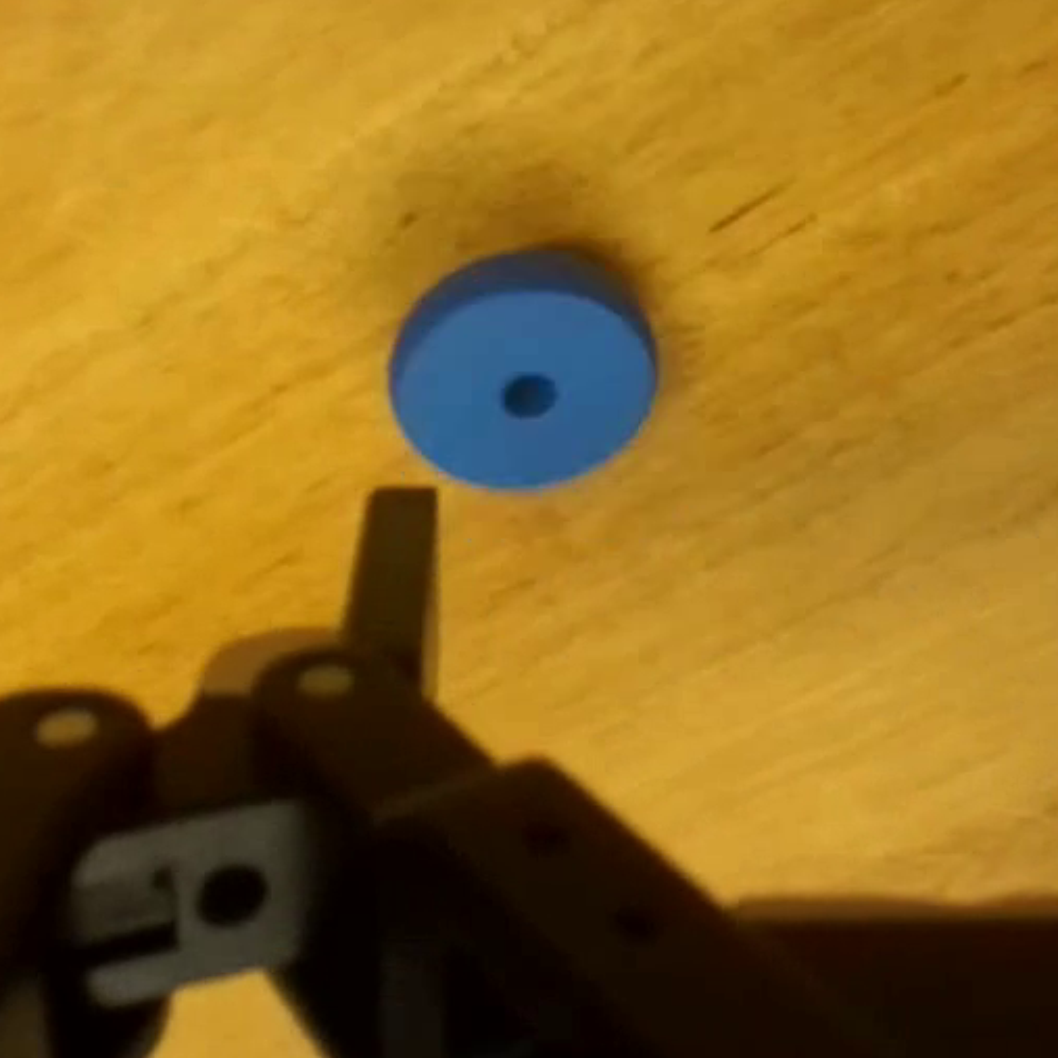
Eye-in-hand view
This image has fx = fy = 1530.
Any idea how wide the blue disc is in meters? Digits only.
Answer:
0.037
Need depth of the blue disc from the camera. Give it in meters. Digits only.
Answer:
0.210
